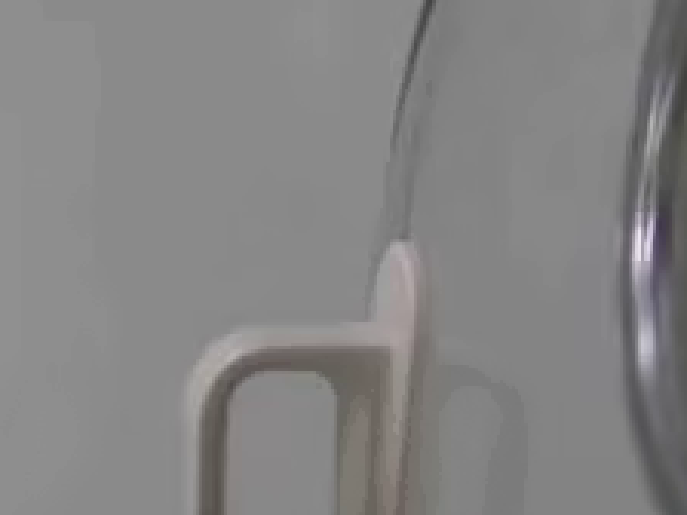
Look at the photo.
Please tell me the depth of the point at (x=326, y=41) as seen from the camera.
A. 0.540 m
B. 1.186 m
A

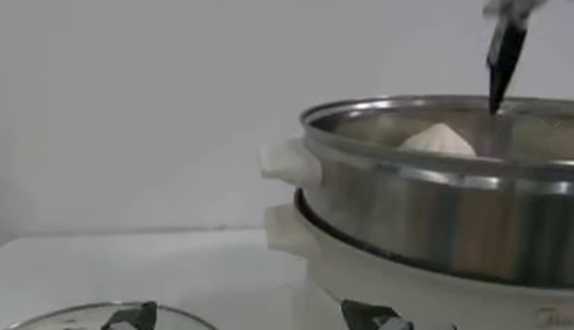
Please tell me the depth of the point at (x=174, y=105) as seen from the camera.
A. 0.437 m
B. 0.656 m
B

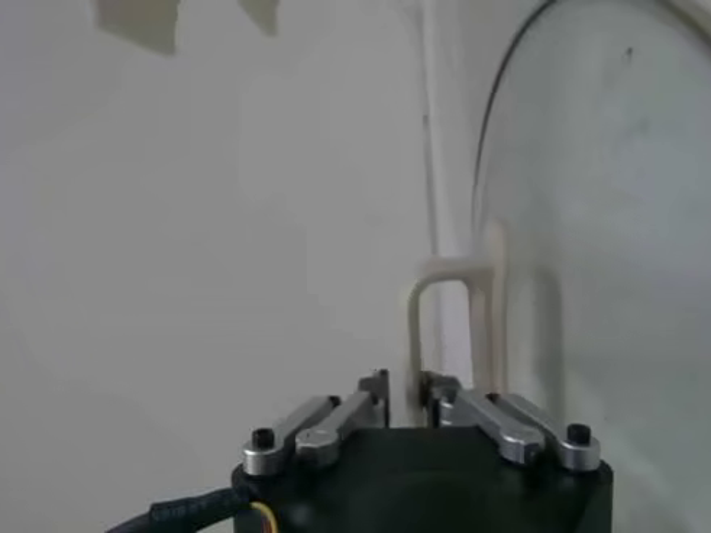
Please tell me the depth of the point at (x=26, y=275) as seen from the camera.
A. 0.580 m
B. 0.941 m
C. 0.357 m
A

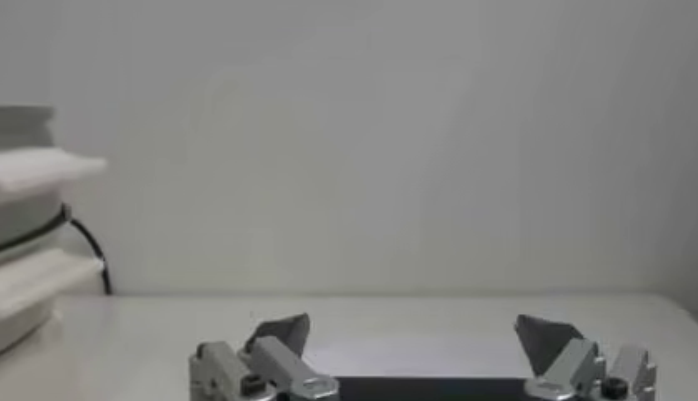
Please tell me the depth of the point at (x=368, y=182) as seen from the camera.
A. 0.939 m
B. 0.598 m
B

